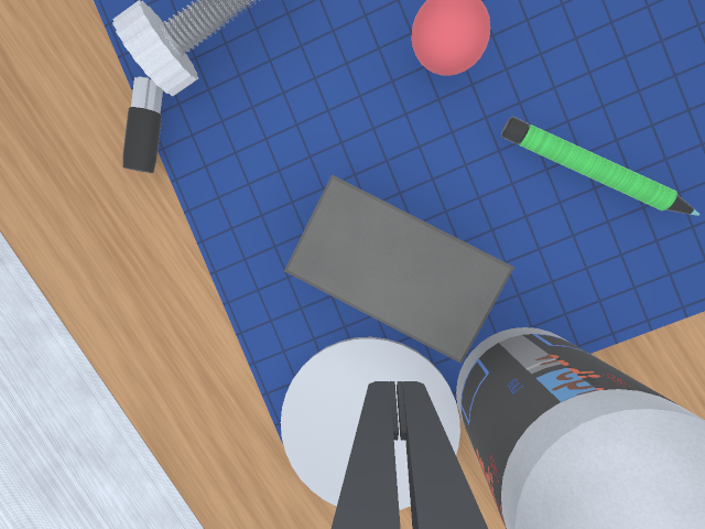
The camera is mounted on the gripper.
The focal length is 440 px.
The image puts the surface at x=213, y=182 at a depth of 22.7 centimeters.
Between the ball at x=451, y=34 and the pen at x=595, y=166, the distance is 8.9 centimeters.
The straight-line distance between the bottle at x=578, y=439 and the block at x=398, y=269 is 9.3 centimeters.
